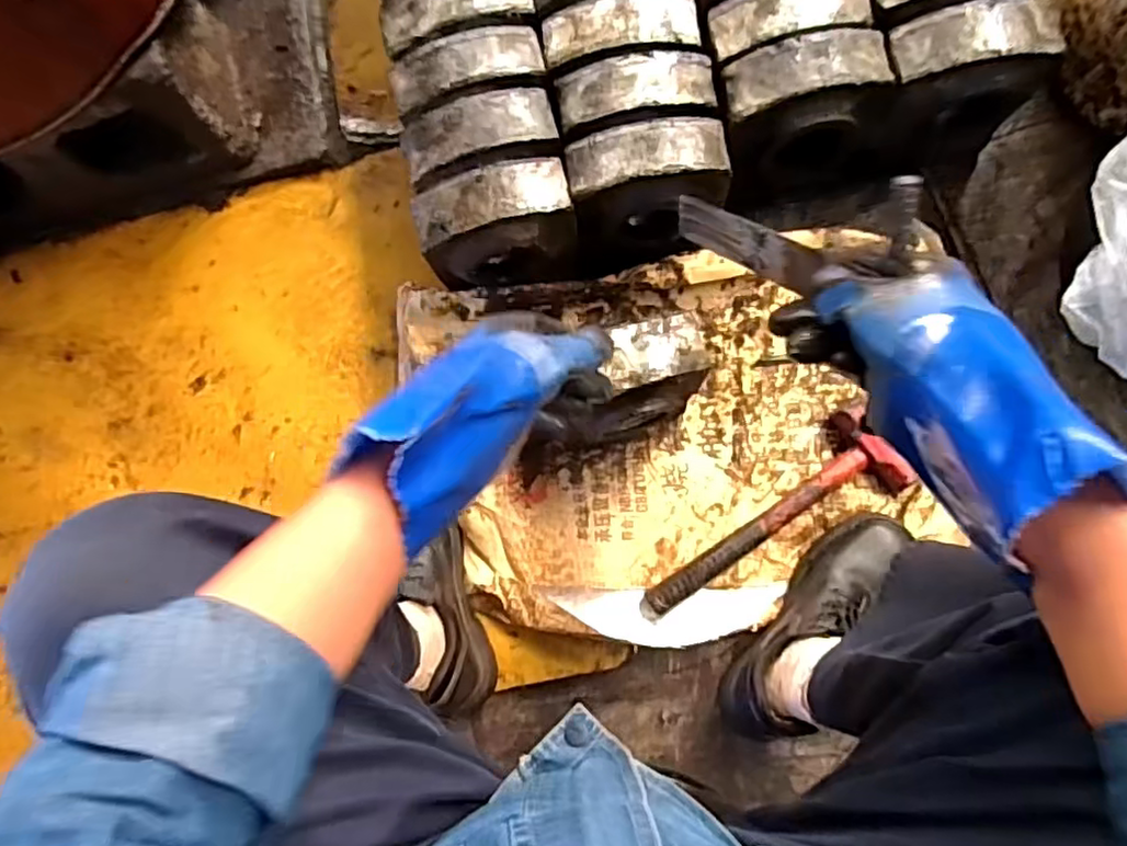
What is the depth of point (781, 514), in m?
0.746
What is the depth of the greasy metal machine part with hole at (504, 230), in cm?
71.8
